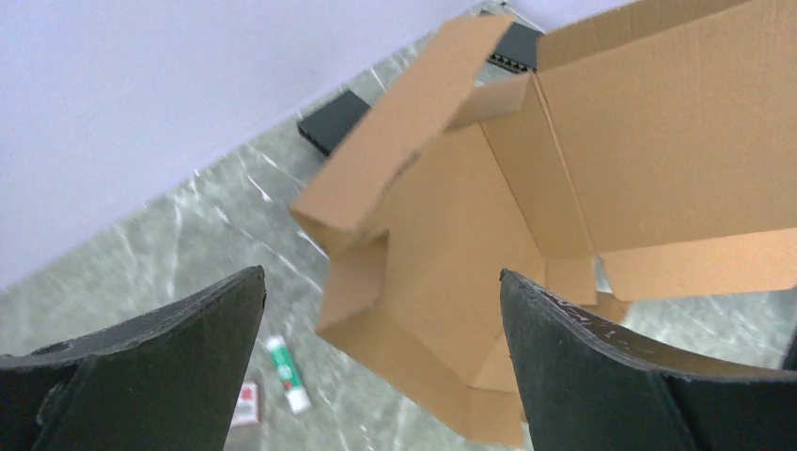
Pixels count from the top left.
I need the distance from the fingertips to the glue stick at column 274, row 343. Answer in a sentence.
That's about 328mm.
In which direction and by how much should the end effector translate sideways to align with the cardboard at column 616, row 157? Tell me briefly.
Looks like 197mm to the right.
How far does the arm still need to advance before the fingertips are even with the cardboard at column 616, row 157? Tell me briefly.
About 194mm along the axis.
